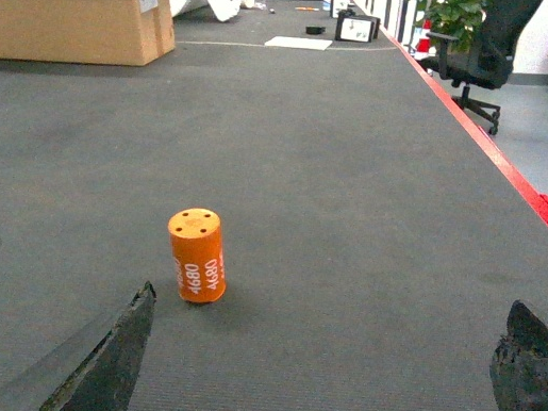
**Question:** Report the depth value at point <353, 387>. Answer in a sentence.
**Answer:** Measured from the camera, point <353, 387> is 33.1 centimetres away.

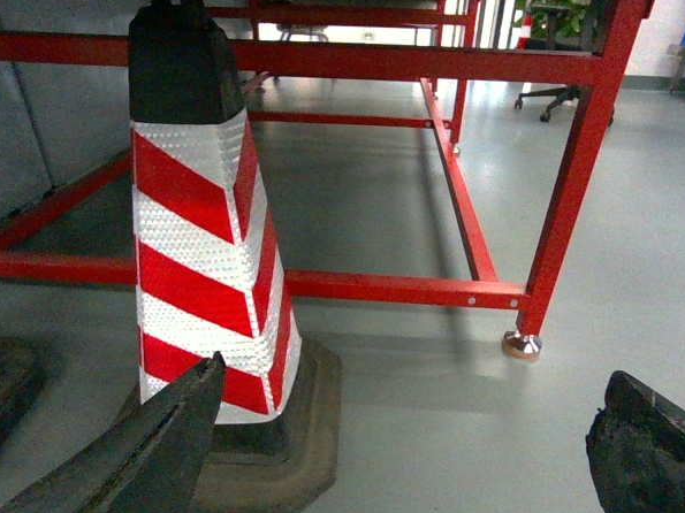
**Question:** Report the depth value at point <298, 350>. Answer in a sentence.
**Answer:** Measured from the camera, point <298, 350> is 77.3 centimetres away.

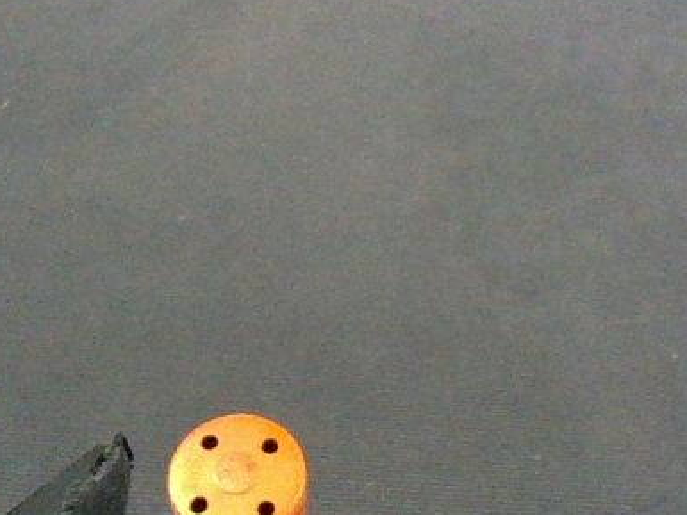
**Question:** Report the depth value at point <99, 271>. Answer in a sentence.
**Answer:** Measured from the camera, point <99, 271> is 39.9 centimetres away.

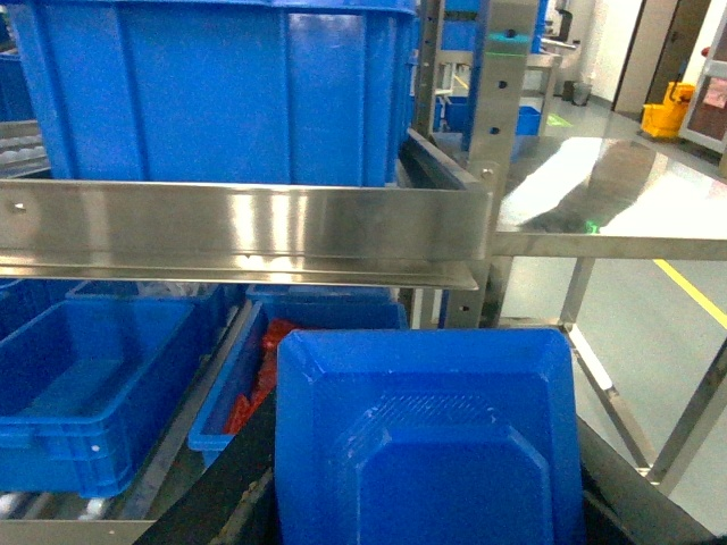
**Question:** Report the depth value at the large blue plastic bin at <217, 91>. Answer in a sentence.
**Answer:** Measured from the camera, the large blue plastic bin at <217, 91> is 39.7 centimetres away.

